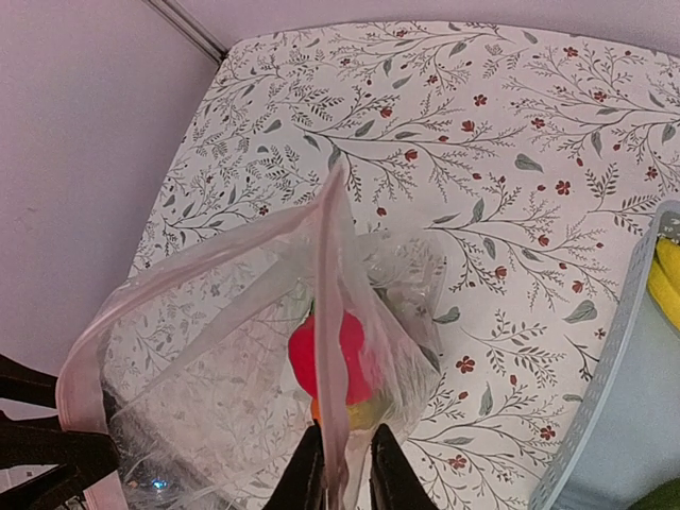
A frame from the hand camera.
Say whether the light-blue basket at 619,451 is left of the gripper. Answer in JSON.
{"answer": false}

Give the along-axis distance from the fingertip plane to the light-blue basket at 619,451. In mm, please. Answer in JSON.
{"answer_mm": 64}

